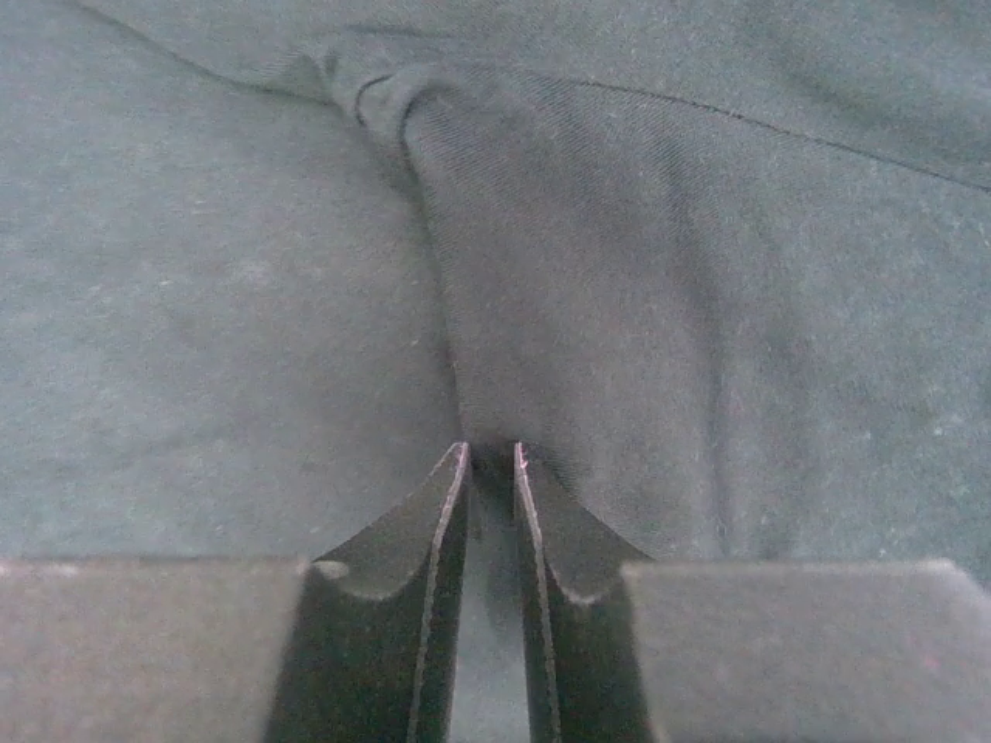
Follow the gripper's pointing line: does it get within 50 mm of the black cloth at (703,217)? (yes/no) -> no
